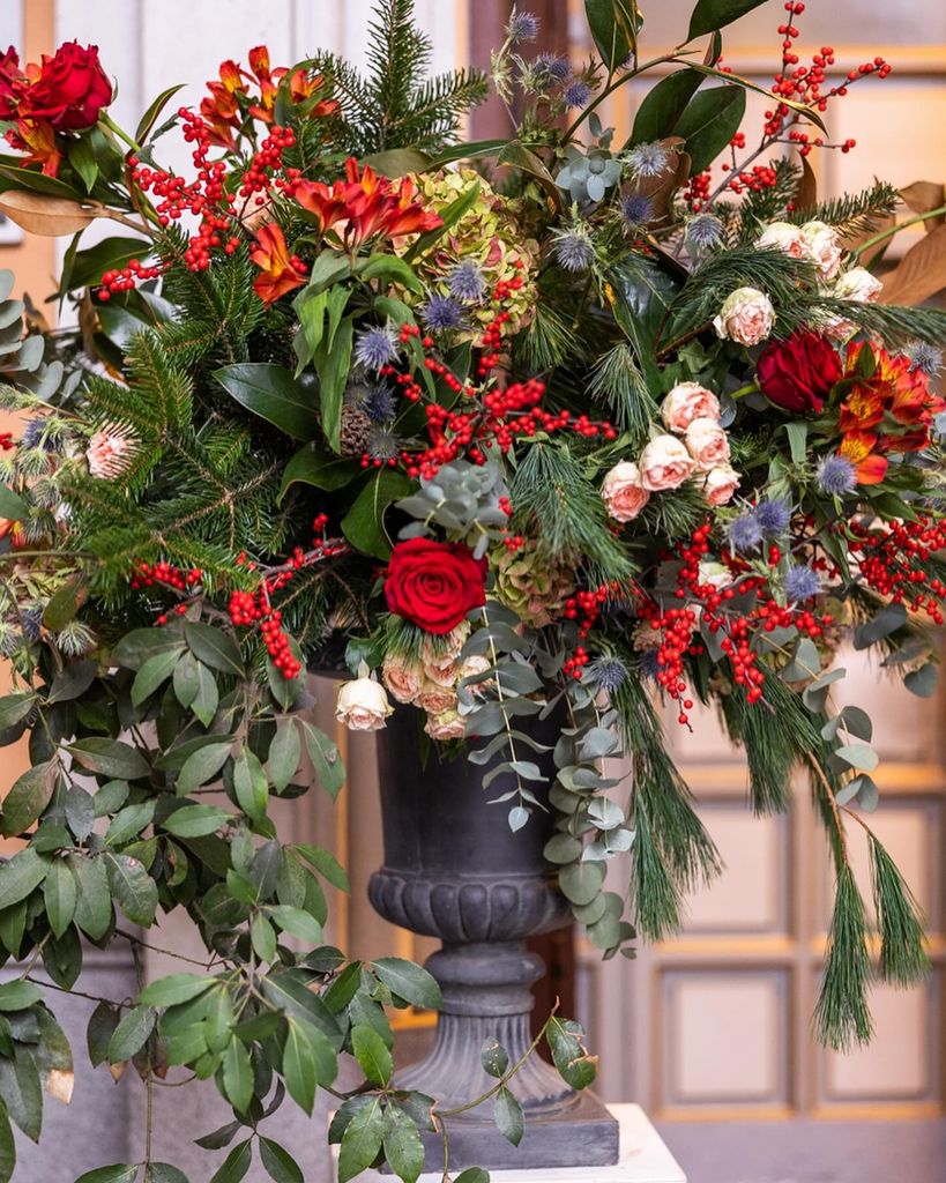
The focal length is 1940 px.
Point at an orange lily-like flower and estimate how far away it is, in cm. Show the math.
Location: (365, 206)
Edges: (296, 198), (440, 217)
Size in the image = √((440 - 296)² + (217 - 198)²) = 145 px
Actual size ≈ 8.4 cm
Distance from the camera = focal length · actual size / size in the image = 1940 · 8.4 / 145 = 112.4 cm
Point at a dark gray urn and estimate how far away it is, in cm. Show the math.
Location: (479, 949)
Edges: (415, 711), (529, 1166)
Size in the image = √((529 - 415)² + (1166 - 711)²) = 469 px
Actual size ≈ 31.0 cm
Distance from the camera = focal length · actual size / size in the image = 1940 · 31.0 / 469 = 128.2 cm
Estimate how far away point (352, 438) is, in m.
1.170
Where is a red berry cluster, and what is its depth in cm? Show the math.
Location: (717, 622)
Edges: (656, 635), (829, 617)
Size in the image = √((829 - 656)² + (635 - 617)²) = 174 px
Actual size ≈ 10.4 cm
Distance from the camera = focal length · actual size / size in the image = 1940 · 10.4 / 174 = 116.0 cm
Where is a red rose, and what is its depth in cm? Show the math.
Location: (433, 583)
Edges: (388, 568), (485, 601)
Size in the image = √((485 - 388)² + (601 - 568)²) = 102 px
Actual size ≈ 5.9 cm
Distance from the camera = focal length · actual size / size in the image = 1940 · 5.9 / 102 = 112.2 cm
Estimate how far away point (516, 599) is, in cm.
118.7
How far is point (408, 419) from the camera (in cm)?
117.1
